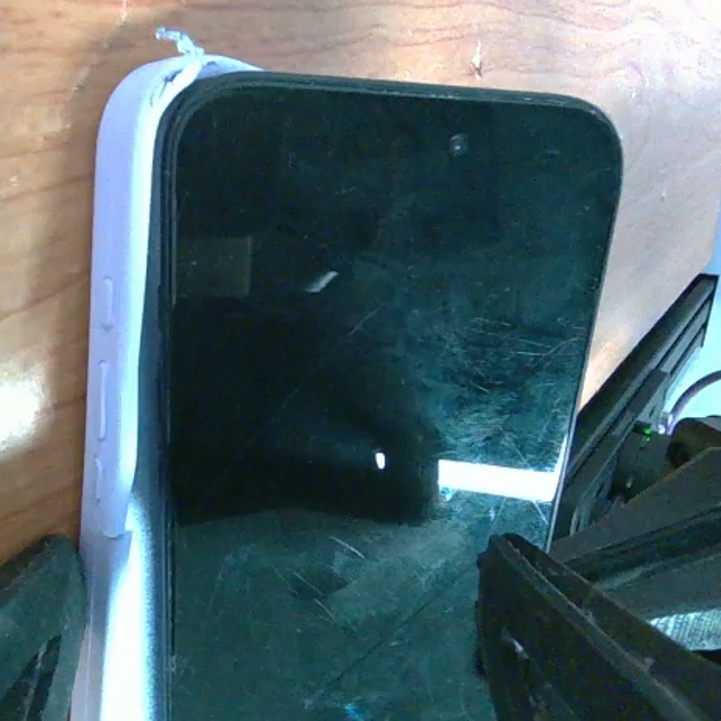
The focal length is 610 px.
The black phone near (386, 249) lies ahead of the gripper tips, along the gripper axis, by 1.8 centimetres.
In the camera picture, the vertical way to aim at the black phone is up.
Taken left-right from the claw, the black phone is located 1.6 centimetres to the right.
